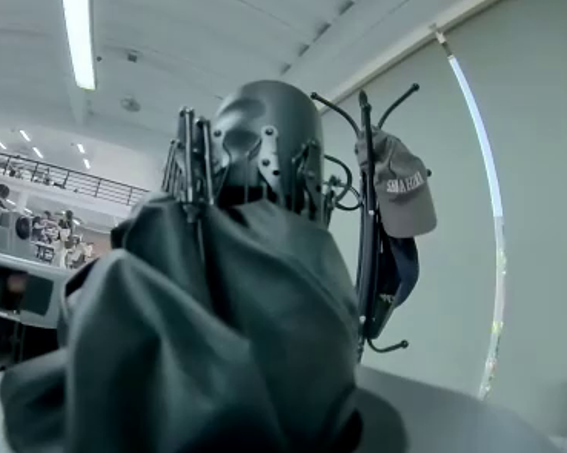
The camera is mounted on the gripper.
Query: Are the camera and point [128, 112] separated by more than 3ft?
Result: yes
Query: how far apart point [152, 115] and point [418, 188]
Answer in feet. Leave out the unit.
Result: 9.4
Query: What's the straight distance from point [128, 112] over to point [103, 143] (feet)? Leave out the unit.
Result: 2.0
Query: Under 5.9ft from the camera, point [103, 143]?
Result: no
Query: Which of the two, point [152, 115] or point [209, 45], is further from the camera?
Result: point [152, 115]
